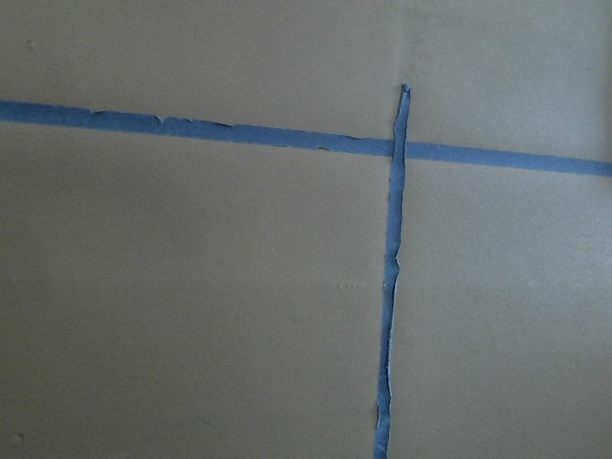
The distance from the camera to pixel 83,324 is 228 millimeters.
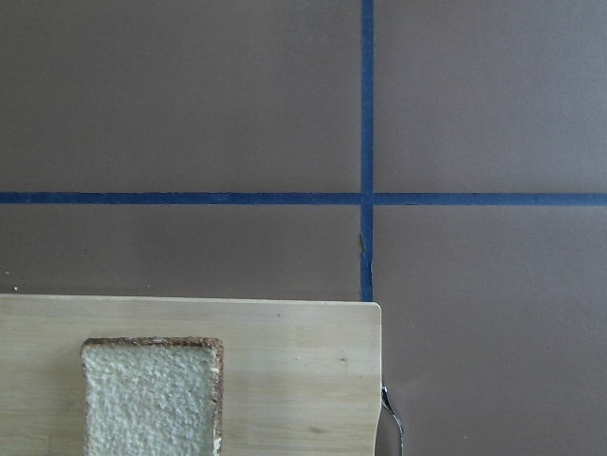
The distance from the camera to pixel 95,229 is 375 millimeters.
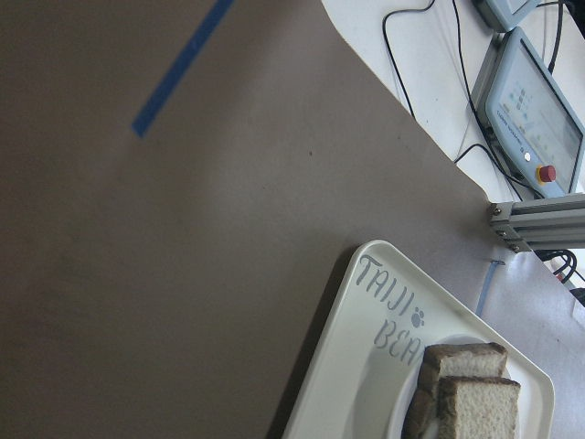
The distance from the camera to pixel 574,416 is 589 millimeters.
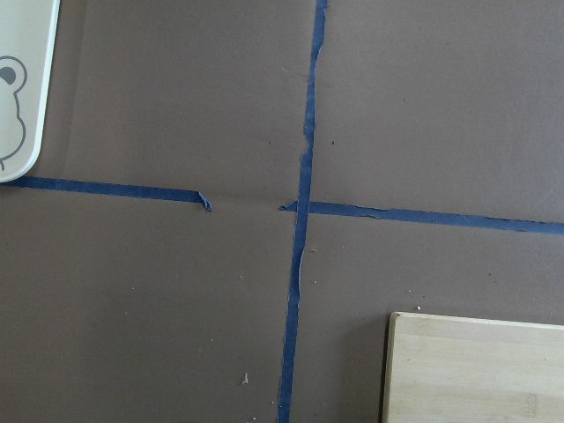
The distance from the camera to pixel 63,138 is 351 millimeters.
